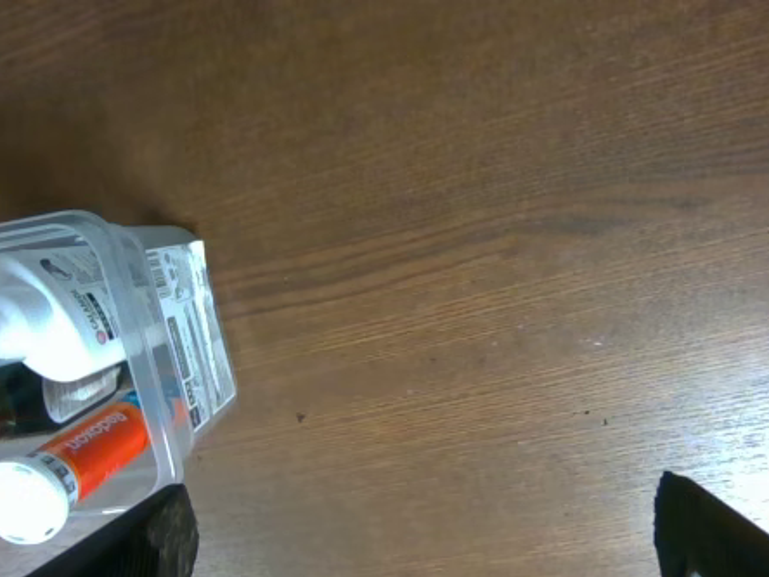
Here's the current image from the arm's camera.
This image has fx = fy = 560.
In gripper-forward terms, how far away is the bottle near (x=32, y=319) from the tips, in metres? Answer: 0.129 m
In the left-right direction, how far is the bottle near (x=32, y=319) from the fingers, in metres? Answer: left: 0.149 m
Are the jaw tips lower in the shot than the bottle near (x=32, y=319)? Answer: yes
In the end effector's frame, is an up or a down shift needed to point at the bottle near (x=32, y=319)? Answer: down
